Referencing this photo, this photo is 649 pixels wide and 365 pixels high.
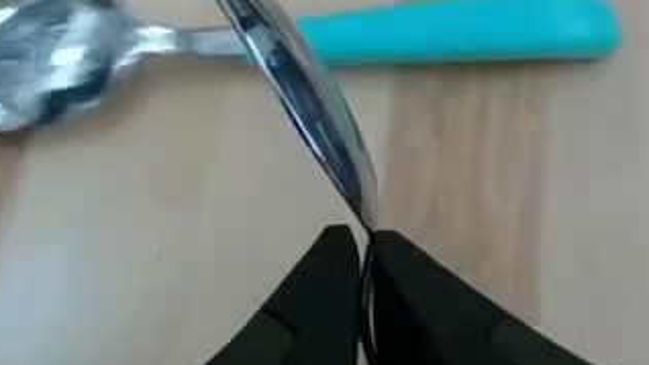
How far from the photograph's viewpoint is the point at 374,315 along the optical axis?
9.2 centimetres

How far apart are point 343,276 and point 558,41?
12.1 centimetres

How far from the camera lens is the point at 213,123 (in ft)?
0.544

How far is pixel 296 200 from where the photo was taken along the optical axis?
165mm

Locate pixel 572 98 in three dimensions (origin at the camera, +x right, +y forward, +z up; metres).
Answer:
(0.070, 0.189, 0.024)

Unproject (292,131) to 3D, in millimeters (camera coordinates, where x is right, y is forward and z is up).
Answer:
(-8, 169, 13)

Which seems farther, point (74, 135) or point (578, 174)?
point (578, 174)

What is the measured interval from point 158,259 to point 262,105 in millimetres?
47

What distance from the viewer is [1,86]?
0.151 m

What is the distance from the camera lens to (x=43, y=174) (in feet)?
0.506

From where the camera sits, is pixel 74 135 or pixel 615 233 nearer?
pixel 74 135

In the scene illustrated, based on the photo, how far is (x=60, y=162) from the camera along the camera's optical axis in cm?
15.6

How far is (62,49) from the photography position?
0.153 metres

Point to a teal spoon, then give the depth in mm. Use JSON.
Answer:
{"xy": [294, 88], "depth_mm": 110}

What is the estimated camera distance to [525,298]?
6.72 inches

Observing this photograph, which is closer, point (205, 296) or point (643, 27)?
point (205, 296)

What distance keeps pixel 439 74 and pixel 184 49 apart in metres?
0.069

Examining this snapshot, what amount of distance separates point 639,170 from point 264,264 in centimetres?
10.9
